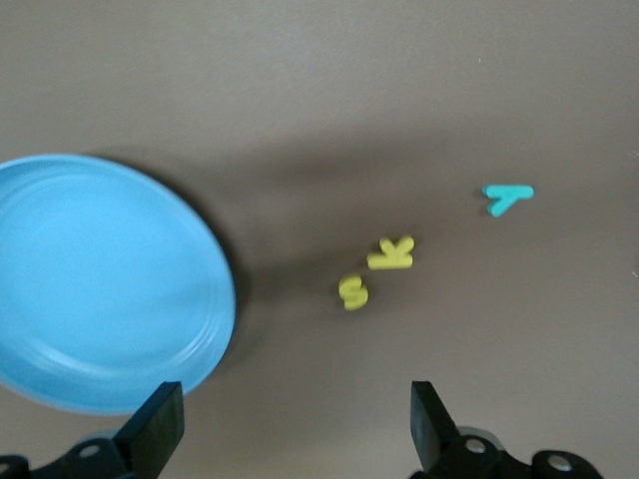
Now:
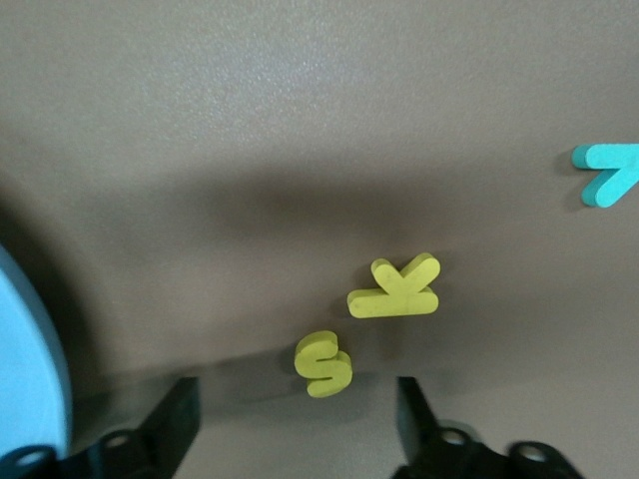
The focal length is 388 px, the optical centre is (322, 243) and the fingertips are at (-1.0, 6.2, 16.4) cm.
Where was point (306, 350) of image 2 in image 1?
[345, 284]
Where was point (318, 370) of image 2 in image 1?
[350, 294]
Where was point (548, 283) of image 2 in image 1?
[469, 255]
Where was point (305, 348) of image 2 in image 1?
[344, 282]
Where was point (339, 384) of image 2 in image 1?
[360, 303]
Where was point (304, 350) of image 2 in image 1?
[344, 283]
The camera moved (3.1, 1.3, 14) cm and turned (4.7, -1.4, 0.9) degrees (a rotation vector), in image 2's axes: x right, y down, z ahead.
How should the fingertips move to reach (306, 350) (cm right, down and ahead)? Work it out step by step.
Same point in image 1: (345, 284)
Lens distortion: small
With the camera's turn undone = (345, 284) rotated by (-4.7, 1.4, -0.9) degrees = (356, 316)
Disparity in x = 356 - 306 = 50 px
Pixels from centre = 356 - 322 = 34 px
Depth = (focal length * move right - pixels from centre * move ahead) / disparity = (388 * 3.1 - 34 * 14) / 50 = (1202.8 - 476) / 50 = 726.8 / 50 = 14.5 cm
Right of the camera = (x - centre x) * depth / focal length = (306 - 322) * 14.5 / 388 = -0.6 cm
Down from the camera = (y - centre y) * depth / focal length = (350 - 243) * 14.5 / 388 = 4.0 cm
Offset = (right, down, depth) - fingertips = (-0.6, 4.0, 14.5) - (-1.0, 6.2, 16.4) = (0.4, -2.2, -1.9) cm
Would closing now pinch that exact spot? no
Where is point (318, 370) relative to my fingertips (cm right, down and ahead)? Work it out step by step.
Same point in image 1: (350, 294)
Lens distortion: small
With the camera's turn undone = (350, 294) rotated by (-4.7, 1.4, -0.9) degrees = (361, 326)
Disparity in y = 326 - 370 = -44 px
Pixels from centre = 326 - 243 = 83 px
Depth = (focal length * move down - pixels from centre * move ahead) / disparity = (388 * 1.3 - 83 * 14) / (-44) = (504.4 - 1162) / (-44) = -657.6 / (-44) = 14.9 cm
Right of the camera = (x - centre x) * depth / focal length = (318 - 322) * 14.9 / 388 = -0.2 cm
Down from the camera = (y - centre y) * depth / focal length = (370 - 243) * 14.9 / 388 = 4.9 cm
Offset = (right, down, depth) - fingertips = (-0.2, 4.9, 14.9) - (-1.0, 6.2, 16.4) = (0.8, -1.3, -1.5) cm
Would closing now pinch that exact spot? maybe
